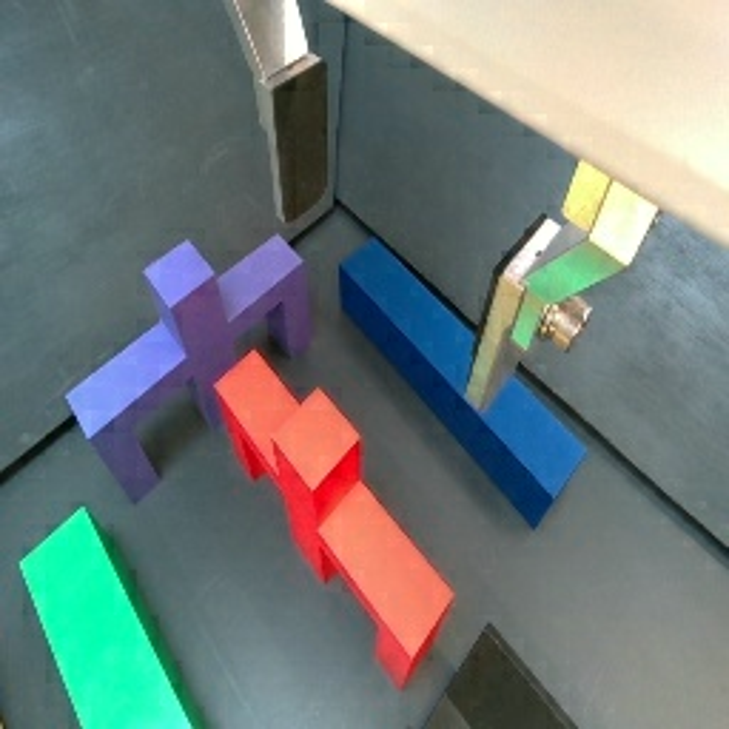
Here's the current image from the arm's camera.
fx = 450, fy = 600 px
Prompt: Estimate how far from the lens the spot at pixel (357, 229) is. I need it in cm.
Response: 42.7 centimeters

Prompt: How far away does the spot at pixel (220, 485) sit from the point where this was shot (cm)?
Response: 30.4 centimeters

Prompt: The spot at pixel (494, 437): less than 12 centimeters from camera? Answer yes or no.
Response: No

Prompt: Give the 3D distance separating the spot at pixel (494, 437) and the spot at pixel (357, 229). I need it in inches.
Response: 8.4 inches

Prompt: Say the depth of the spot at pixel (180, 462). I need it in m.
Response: 0.312 meters

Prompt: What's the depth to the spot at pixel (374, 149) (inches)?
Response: 16.2 inches

